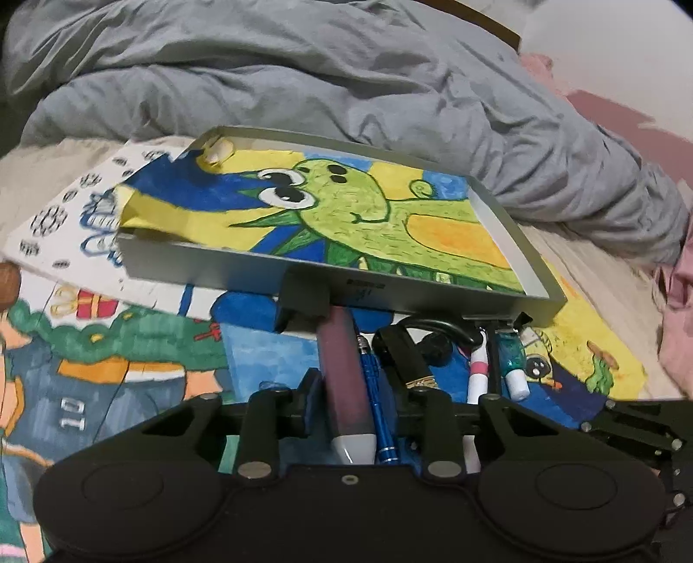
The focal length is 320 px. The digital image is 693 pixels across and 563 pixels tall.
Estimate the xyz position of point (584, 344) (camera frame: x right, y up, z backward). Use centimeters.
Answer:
(22.9, -4.6, -25.5)

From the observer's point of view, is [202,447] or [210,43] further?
[210,43]

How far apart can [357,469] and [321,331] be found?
12.2 centimetres

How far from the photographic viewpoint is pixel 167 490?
48 mm

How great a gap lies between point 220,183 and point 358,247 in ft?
0.525

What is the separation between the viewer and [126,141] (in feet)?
1.113

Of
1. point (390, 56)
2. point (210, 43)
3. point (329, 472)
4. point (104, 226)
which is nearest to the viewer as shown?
point (329, 472)

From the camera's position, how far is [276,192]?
30.8cm

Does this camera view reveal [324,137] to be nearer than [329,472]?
No

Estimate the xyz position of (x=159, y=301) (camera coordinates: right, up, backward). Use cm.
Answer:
(-12.2, -0.3, -18.2)

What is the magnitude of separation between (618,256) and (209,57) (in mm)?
840

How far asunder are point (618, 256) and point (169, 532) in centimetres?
79.6

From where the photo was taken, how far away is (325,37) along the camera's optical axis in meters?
0.339

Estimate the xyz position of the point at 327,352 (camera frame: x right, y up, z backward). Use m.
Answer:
(-0.012, -0.029, -0.169)

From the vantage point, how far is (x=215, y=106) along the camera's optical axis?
334 millimetres

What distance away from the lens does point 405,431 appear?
0.098m

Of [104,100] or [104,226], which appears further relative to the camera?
[104,100]

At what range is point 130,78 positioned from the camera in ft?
0.992

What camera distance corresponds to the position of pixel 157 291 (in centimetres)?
18.7

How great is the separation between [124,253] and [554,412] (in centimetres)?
31.1

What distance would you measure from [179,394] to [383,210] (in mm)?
265

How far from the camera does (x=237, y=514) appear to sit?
46 mm

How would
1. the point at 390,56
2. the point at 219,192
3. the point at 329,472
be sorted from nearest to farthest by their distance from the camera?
the point at 329,472 → the point at 219,192 → the point at 390,56
